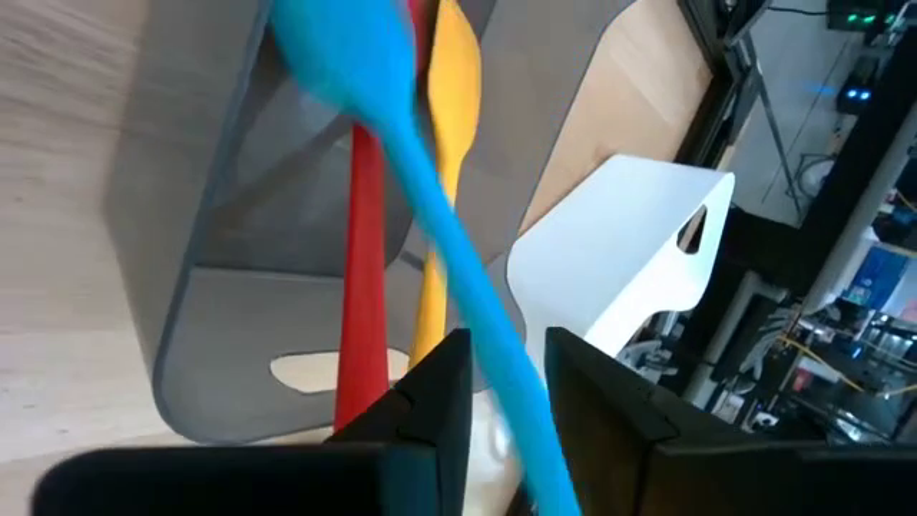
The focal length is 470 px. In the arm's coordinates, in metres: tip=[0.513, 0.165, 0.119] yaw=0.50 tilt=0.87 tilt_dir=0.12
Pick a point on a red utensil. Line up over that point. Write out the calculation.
Red utensil: at (364, 287)
Where the gripper would land: (385, 268)
Error right in the image ≈ -0.009 m
Error up in the image ≈ 0.000 m
Image right, in the arm's axes = (cos(yaw), sin(yaw)) = (cos(0.50), sin(0.50)) = (0.878, 0.479)
Image up, in the arm's axes = (-sin(yaw), cos(yaw)) = (-0.479, 0.878)
Move = error right · image right + error up · image up = -0.009 · (0.878, 0.479) + 0.000 · (-0.479, 0.878) = (-0.008, -0.004) m
Target = tip + move = (0.513, 0.165) + (-0.008, -0.004) = (0.505, 0.161) m
Distance to move = √((-0.008)² + (-0.004)²) = 0.009 m
Lined up to begin with (within 0.02 m)? 0.009 < 0.02, so yes
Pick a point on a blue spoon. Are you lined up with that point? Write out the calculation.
Blue spoon: at (344, 58)
Where the gripper would land: (385, 268)
Error right in the image ≈ 0.014 m, ignoring height (the point only appears left of the landing spot because of the viewpoint)
Error up in the image ≈ 0.051 m
Image right, in the arm's axes = (cos(yaw), sin(yaw)) = (cos(0.50), sin(0.50)) = (0.878, 0.479)
Image up, in the arm's axes = (-sin(yaw), cos(yaw)) = (-0.479, 0.878)
Move = error right · image right + error up · image up = 0.014 · (0.878, 0.479) + 0.051 · (-0.479, 0.878) = (-0.012, 0.051) m
Target = tip + move = (0.513, 0.165) + (-0.012, 0.051) = (0.501, 0.216) m
Distance to move = √((-0.012)² + 0.051²) = 0.052 m
Lined up (within 0.02 m)? 0.052 ≥ 0.02, so no
